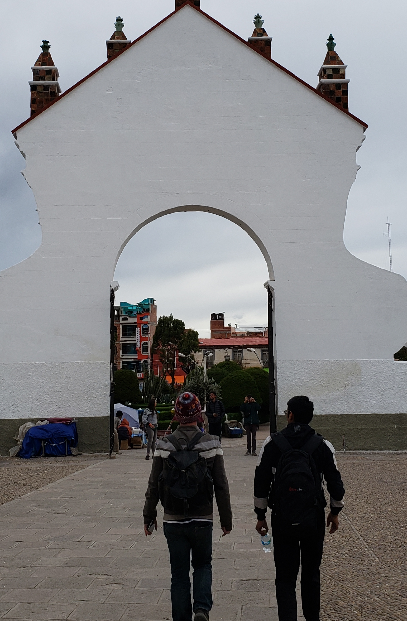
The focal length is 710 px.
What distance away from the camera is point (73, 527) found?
7.29 m

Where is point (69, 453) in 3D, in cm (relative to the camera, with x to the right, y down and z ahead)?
(-273, 290, 1443)

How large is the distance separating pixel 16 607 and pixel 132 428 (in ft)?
46.0

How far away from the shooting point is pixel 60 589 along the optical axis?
5140 millimetres

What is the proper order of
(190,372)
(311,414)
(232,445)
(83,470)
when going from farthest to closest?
(190,372)
(232,445)
(83,470)
(311,414)

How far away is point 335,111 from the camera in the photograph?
15369 mm

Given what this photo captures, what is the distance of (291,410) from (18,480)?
7.92 meters

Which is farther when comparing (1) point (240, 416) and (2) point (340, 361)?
(1) point (240, 416)

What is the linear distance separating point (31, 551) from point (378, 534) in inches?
129

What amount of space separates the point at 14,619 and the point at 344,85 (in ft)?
45.9

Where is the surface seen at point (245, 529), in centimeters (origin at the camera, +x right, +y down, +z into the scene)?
(43, 224, 730)

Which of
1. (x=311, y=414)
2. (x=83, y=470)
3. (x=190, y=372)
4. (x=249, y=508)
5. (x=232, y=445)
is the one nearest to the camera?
(x=311, y=414)

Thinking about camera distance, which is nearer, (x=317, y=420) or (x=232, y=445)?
(x=317, y=420)

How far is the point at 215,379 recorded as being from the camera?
35.1 meters

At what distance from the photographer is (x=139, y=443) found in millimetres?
18323

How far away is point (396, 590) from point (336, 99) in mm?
12733

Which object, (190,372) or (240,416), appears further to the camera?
(190,372)

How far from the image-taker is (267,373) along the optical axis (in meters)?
31.0

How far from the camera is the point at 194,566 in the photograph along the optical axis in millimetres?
4217

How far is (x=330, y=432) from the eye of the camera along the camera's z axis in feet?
48.3

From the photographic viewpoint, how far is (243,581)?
17.6 ft

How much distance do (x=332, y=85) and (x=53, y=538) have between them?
12401 millimetres

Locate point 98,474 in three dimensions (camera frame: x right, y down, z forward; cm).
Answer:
(-172, 268, 1163)
